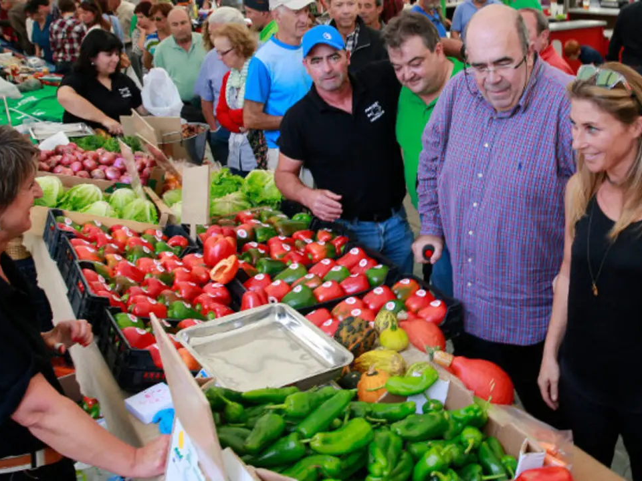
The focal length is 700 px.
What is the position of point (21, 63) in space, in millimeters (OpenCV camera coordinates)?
(-4269, -2537, 10179)

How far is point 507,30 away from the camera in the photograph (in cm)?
243

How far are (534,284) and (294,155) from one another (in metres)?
1.49

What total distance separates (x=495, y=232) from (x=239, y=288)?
1.13 meters

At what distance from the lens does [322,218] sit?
11.4 feet

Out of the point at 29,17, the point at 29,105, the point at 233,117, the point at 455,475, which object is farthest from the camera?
the point at 29,17

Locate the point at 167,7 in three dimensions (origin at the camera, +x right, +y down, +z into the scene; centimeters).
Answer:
(-173, -264, 799)

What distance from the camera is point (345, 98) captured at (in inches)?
137

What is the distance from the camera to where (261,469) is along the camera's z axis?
1532mm

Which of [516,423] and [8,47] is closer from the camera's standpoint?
[516,423]

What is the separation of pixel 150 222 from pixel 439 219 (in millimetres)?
1835

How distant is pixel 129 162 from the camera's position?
4.43 metres

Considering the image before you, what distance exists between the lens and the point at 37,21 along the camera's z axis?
37.5ft

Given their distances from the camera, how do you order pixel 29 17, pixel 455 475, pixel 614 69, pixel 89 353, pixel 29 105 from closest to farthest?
1. pixel 455 475
2. pixel 614 69
3. pixel 89 353
4. pixel 29 105
5. pixel 29 17

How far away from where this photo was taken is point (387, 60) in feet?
12.2

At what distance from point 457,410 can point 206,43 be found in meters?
5.77

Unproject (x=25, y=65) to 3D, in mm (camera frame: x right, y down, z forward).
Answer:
(-4123, -2455, 9961)

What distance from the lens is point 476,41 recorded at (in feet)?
8.14

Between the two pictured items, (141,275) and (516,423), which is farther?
(141,275)

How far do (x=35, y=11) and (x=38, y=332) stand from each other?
10549mm

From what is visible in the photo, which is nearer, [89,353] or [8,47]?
[89,353]

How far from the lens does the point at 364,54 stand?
4543 millimetres

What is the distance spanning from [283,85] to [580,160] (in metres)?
2.77
